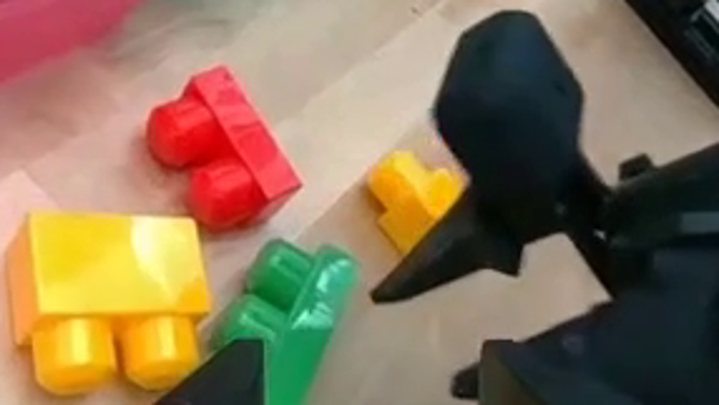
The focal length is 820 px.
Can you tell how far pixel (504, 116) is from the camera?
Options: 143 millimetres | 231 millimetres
231 millimetres
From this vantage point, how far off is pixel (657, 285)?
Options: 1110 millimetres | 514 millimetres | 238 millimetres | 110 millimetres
238 millimetres
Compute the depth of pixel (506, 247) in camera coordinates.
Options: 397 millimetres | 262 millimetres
262 millimetres
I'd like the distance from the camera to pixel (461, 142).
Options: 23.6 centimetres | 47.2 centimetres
23.6 centimetres
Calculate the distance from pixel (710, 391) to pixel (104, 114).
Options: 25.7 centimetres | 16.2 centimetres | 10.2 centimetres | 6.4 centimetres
25.7 centimetres
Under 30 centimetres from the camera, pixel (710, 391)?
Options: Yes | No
Yes
